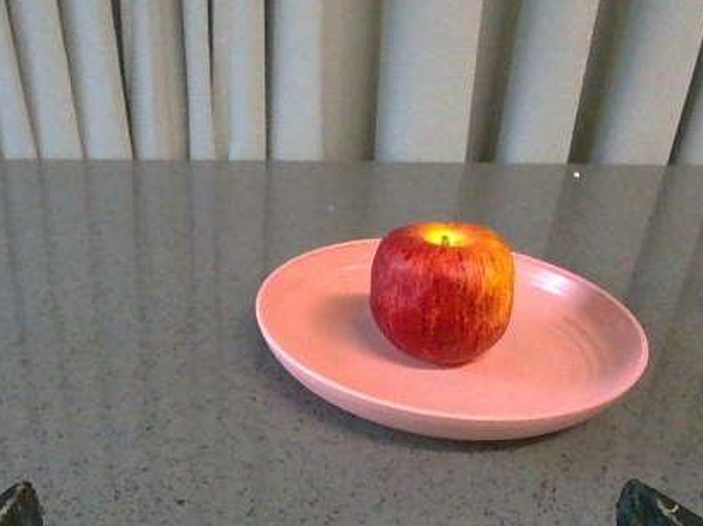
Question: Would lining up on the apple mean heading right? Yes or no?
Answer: Yes

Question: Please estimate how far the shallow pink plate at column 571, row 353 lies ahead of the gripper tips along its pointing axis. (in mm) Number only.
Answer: 227

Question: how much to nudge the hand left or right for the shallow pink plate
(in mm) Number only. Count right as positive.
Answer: +155

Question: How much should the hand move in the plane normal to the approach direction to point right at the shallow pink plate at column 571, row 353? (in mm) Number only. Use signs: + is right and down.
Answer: (+155, +110)

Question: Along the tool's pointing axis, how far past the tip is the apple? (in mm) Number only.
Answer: 211

